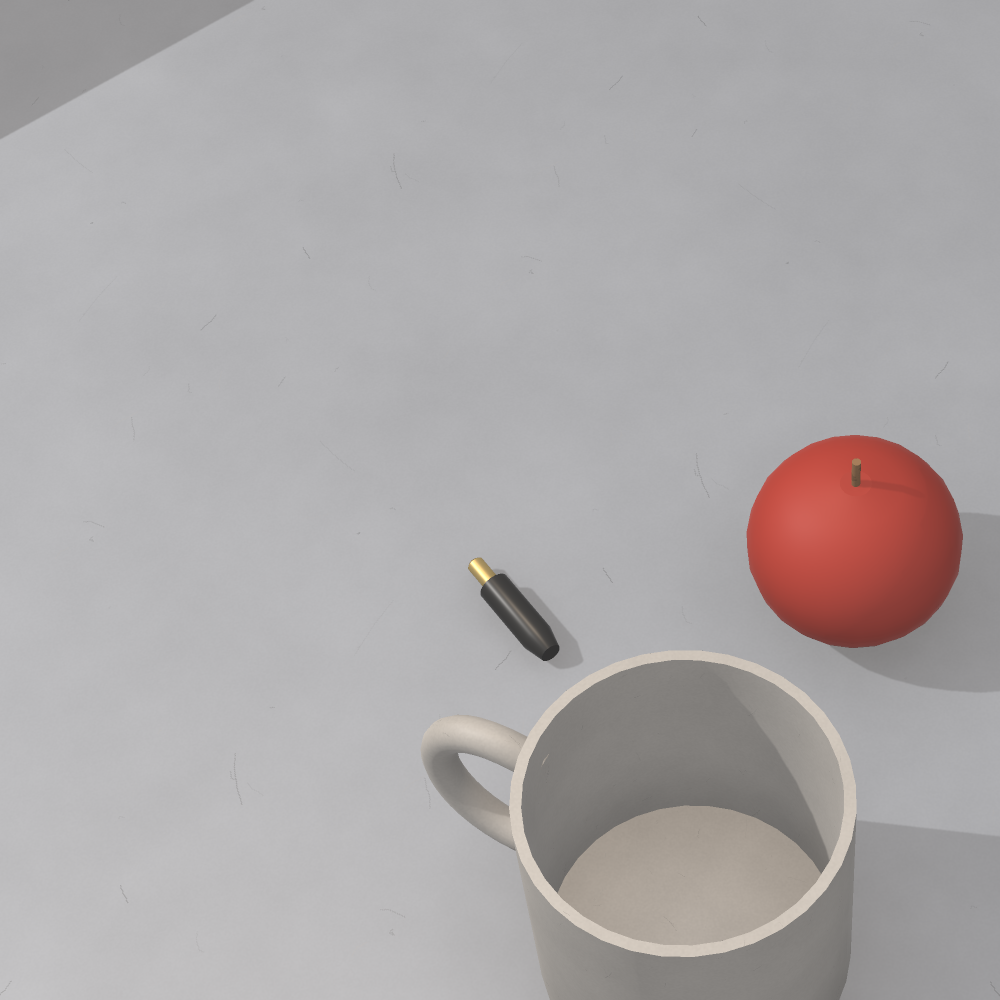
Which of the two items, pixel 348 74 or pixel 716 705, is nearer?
pixel 716 705

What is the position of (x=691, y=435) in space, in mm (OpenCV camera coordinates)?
(61, -21, 748)

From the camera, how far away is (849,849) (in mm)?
570

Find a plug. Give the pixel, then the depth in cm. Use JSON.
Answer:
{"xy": [515, 611], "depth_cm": 70.4}

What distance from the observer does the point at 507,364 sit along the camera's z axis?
0.773 metres

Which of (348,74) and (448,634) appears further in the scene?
(348,74)

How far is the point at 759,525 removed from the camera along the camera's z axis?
67.3 cm

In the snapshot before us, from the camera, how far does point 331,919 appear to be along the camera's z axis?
66.1cm

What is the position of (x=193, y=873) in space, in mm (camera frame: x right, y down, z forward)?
(-88, 107, 674)

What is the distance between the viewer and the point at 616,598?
0.715 metres

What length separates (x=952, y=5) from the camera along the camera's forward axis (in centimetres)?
85.0

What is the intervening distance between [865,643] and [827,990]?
0.355 feet

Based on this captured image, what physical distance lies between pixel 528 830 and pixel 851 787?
0.273 ft

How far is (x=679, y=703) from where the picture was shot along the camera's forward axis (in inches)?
24.44

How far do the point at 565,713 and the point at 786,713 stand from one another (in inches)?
2.24

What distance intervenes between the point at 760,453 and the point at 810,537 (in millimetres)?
87

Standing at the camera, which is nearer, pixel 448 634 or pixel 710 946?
pixel 710 946

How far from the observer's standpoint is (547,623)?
70.4 centimetres
